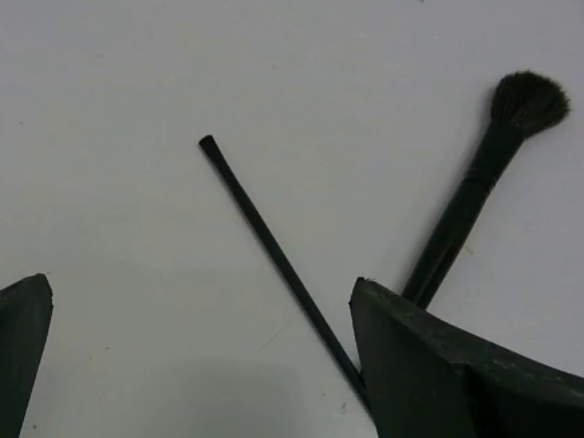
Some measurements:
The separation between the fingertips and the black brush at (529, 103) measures 21.8 centimeters.
